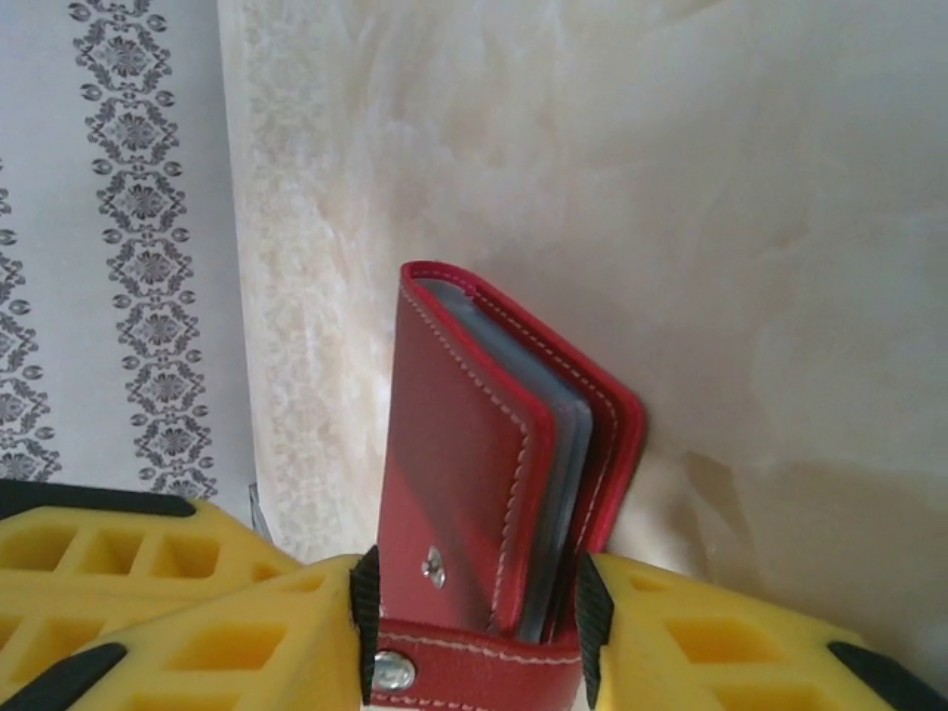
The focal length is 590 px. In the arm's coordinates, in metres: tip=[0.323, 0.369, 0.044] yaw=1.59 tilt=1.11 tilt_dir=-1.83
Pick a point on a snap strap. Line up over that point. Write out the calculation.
Snap strap: at (394, 668)
Where the gripper would land: (522, 568)
Gap right in the picture ≈ -0.013 m
Gap up in the picture ≈ -0.022 m
Picture right, in the arm's axes = (cos(yaw), sin(yaw)) = (cos(1.59), sin(1.59)) = (-0.019, 1.000)
Picture up, in the arm's axes = (-sin(yaw), cos(yaw)) = (-1.000, -0.019)
Move = gap right · picture right + gap up · picture up = -0.013 · (-0.019, 1.000) + (-0.022) · (-1.000, -0.019) = (0.022, -0.013) m
Target = tip + move = (0.323, 0.369) + (0.022, -0.013) = (0.345, 0.356) m
Distance to move = √(0.022² + (-0.013)²) = 0.026 m
Lined up already (within 0.02 m)? 0.026 ≥ 0.02, so no
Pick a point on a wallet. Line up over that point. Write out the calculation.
Wallet: at (459, 445)
Where the gripper would land: (522, 568)
Gap right in the picture ≈ -0.023 m
Gap up in the picture ≈ 0.015 m
Picture right, in the arm's axes = (cos(yaw), sin(yaw)) = (cos(1.59), sin(1.59)) = (-0.019, 1.000)
Picture up, in the arm's axes = (-sin(yaw), cos(yaw)) = (-1.000, -0.019)
Move = gap right · picture right + gap up · picture up = -0.023 · (-0.019, 1.000) + 0.015 · (-1.000, -0.019) = (-0.015, -0.023) m
Target = tip + move = (0.323, 0.369) + (-0.015, -0.023) = (0.308, 0.346) m
Distance to move = √((-0.015)² + (-0.023)²) = 0.027 m
Lined up already (within 0.02 m)? 0.027 ≥ 0.02, so no
